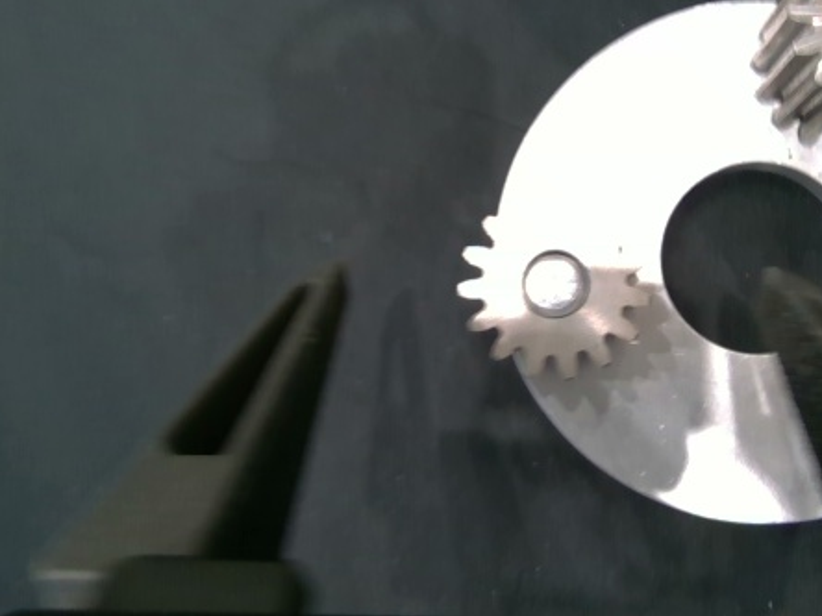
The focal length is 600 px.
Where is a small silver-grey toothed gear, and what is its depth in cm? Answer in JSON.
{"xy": [554, 300], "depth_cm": 16.1}
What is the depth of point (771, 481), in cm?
15.9
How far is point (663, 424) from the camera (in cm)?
16.3
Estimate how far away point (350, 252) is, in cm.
17.7
